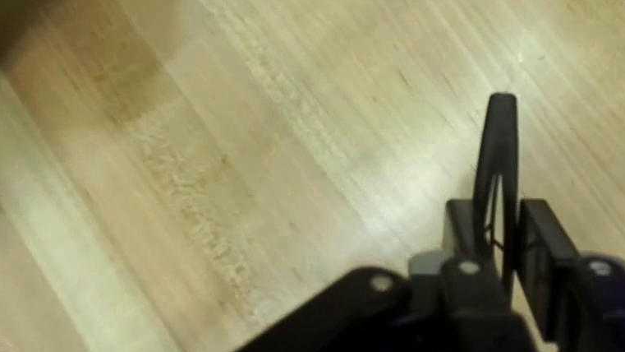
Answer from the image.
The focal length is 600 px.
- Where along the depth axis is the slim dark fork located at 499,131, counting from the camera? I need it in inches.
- 6.7 inches
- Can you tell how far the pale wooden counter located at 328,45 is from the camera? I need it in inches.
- 9.3 inches
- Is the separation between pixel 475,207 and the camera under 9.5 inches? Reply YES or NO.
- YES
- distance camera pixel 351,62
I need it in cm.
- 23.3 centimetres
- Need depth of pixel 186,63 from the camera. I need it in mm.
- 244 millimetres
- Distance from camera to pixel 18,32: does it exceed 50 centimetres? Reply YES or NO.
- NO
